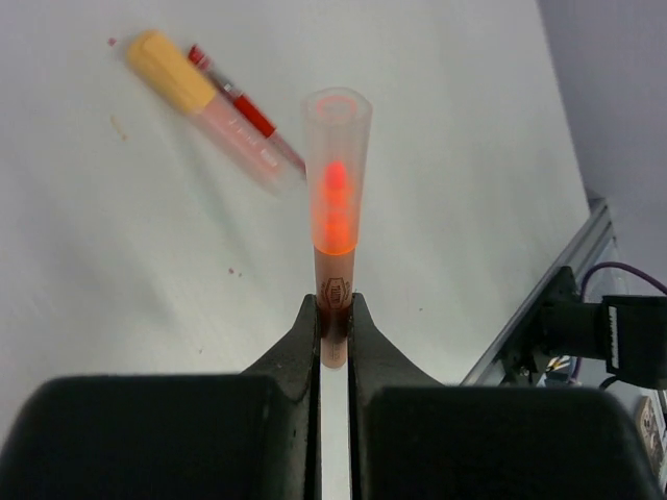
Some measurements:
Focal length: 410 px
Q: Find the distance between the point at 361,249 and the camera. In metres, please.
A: Estimated at 0.316 m.
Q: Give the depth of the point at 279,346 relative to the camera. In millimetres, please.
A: 99 mm, roughly.
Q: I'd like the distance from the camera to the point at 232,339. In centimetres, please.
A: Roughly 24.6 cm from the viewpoint.
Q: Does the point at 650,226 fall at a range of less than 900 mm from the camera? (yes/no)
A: Yes.
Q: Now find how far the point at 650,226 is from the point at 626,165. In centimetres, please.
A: approx 10.9 cm
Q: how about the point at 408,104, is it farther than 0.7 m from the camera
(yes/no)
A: No.
